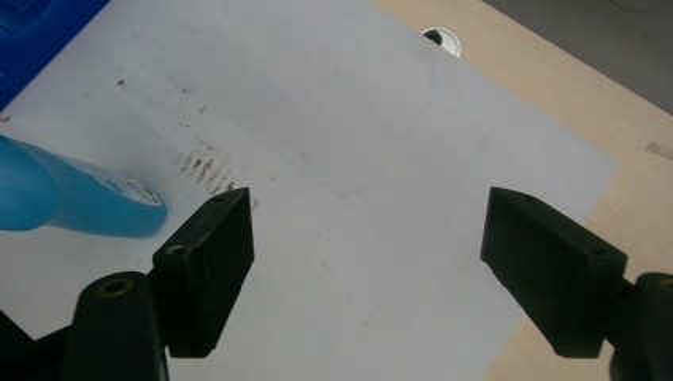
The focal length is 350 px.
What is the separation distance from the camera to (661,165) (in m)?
0.372

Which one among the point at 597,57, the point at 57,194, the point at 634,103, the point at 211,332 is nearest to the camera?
the point at 211,332

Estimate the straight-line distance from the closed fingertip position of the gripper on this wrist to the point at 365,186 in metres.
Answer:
0.249

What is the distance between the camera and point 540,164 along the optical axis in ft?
1.182

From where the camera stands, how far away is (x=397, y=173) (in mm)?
361

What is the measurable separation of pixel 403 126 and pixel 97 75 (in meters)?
0.352

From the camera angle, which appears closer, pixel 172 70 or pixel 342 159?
pixel 342 159

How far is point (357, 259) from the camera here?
347 mm

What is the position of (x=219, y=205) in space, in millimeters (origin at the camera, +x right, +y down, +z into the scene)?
(-30, 4, 91)

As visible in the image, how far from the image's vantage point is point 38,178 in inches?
8.41

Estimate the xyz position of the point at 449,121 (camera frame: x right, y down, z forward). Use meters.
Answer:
(0.122, -0.074, 0.370)

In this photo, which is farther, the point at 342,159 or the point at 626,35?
the point at 626,35

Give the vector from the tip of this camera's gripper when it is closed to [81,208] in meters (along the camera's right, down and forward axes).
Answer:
(-0.192, 0.007, 0.134)

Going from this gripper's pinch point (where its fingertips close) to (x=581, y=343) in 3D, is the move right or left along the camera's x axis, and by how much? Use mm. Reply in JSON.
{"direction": "right", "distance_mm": 44}

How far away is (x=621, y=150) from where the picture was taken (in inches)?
14.80

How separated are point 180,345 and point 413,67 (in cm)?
37.1

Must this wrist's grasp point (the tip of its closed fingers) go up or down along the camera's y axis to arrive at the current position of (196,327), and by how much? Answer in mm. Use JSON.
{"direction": "down", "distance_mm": 22}

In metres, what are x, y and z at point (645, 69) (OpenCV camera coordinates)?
(1.046, -0.410, 1.160)

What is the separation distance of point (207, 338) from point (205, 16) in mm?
420

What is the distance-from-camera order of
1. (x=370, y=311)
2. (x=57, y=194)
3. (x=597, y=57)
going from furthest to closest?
(x=597, y=57), (x=370, y=311), (x=57, y=194)

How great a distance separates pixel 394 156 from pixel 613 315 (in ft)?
0.990

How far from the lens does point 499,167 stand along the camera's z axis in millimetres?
360

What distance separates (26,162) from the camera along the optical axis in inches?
8.29

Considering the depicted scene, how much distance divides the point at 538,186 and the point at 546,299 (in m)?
0.321

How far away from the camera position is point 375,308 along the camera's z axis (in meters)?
0.339

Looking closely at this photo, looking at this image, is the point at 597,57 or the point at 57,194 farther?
the point at 597,57

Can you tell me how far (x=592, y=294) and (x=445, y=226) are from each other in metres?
0.288
